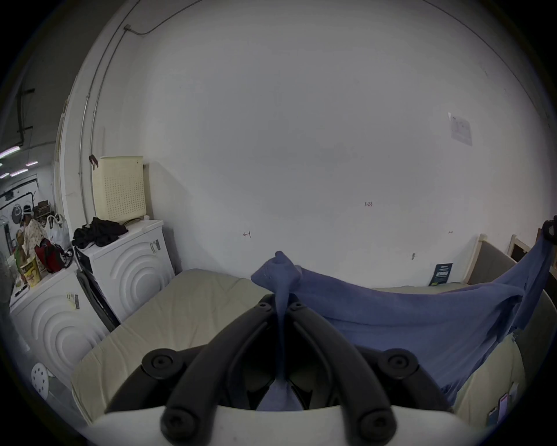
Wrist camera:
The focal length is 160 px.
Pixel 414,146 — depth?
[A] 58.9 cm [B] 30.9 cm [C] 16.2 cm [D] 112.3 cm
[A] 58.9 cm
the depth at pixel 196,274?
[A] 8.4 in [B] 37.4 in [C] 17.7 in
[B] 37.4 in
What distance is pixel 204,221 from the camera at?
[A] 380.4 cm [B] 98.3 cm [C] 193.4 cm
[B] 98.3 cm
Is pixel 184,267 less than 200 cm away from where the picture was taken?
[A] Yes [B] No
[A] Yes
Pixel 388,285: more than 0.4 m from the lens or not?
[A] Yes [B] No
[A] Yes
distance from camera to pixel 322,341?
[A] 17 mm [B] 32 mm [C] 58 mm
[C] 58 mm
